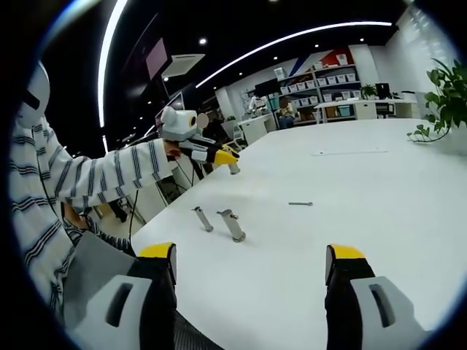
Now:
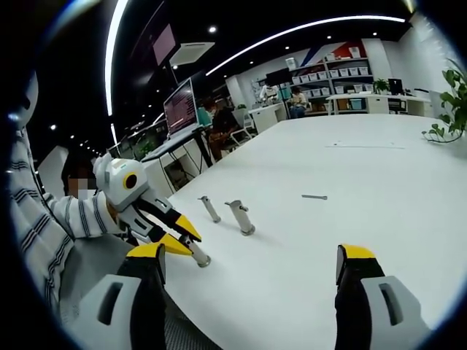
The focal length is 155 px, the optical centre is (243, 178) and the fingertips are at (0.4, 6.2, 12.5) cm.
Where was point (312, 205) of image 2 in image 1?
[299, 212]
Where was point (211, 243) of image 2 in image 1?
[204, 252]
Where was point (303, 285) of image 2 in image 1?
[293, 286]
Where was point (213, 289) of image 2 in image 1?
[207, 294]
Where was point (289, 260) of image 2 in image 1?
[278, 263]
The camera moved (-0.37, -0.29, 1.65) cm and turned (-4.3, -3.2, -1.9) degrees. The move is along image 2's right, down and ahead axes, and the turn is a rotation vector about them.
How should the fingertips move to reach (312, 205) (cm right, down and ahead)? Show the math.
In image 1: (299, 212)
Lens distortion: small
Without the rotation = (299, 212) rotated by (4.3, 3.2, 1.9) degrees = (307, 203)
Shift in x = 307 - 312 = -5 px, too small to triangulate
Depth by eye ≈ 26.5 cm
Right of the camera ≈ 12.7 cm
Down from the camera ≈ 5.0 cm
From the fingertips = (right, down, depth) - fingertips = (12.7, 5.0, 26.5) - (0.4, 6.2, 12.5) = (12.3, -1.2, 14.0) cm
Between the fingers? no
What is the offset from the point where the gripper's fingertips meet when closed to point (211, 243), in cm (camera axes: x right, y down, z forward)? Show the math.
In image 1: (204, 252)
Lens distortion: small
Without the rotation = (204, 252) rotated by (4.3, 3.2, 1.9) degrees = (212, 236)
Shift in y = 236 - 243 = -7 px, too small to triangulate
Depth by eye ≈ 26.5 cm
Right of the camera ≈ -5.9 cm
Down from the camera ≈ 12.0 cm
From the fingertips = (right, down, depth) - fingertips = (-5.9, 12.0, 26.5) - (0.4, 6.2, 12.5) = (-6.3, 5.8, 14.0) cm
Between the fingers? no
